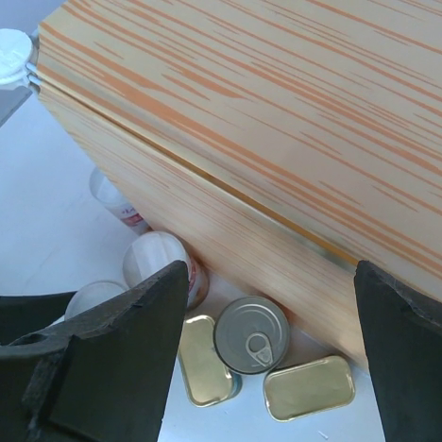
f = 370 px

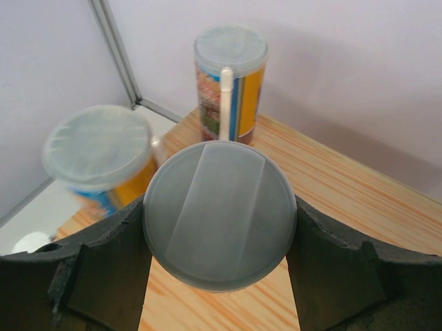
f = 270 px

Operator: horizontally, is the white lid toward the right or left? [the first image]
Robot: left
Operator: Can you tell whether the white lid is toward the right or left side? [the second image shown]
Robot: left
